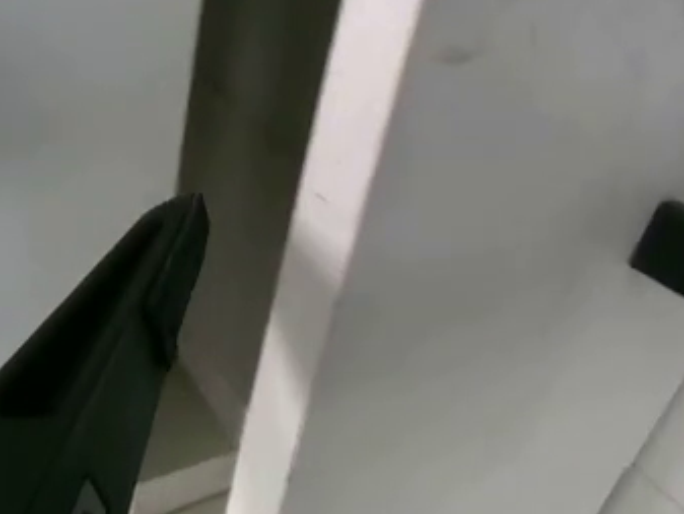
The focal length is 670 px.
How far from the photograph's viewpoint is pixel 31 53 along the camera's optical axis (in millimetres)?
129

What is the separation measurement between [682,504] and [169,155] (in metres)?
0.630

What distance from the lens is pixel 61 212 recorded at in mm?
148

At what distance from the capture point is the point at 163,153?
152 millimetres

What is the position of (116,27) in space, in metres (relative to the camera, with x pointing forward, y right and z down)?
(0.133, -0.043, -0.044)

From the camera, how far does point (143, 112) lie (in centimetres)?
14.5

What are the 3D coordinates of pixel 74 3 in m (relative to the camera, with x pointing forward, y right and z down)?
(0.128, -0.049, -0.047)

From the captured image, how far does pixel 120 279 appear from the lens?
0.335 ft

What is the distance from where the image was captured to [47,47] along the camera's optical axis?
0.426ft

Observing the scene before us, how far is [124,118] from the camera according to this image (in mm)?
144

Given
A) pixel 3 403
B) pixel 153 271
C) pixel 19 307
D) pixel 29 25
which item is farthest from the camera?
pixel 19 307

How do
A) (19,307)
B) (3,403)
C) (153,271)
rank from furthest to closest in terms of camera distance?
(19,307) > (153,271) > (3,403)

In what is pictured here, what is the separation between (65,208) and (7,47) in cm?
3.5

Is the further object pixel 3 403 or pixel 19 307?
pixel 19 307

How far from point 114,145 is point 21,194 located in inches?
0.81

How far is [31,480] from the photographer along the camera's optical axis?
71 mm

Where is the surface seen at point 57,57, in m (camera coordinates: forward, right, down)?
(0.132, -0.054, -0.038)

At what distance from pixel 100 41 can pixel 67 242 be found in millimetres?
45

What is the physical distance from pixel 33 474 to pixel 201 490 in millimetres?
189

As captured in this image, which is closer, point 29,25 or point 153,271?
point 153,271

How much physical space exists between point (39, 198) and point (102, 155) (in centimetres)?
1.5

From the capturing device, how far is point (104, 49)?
0.135 m
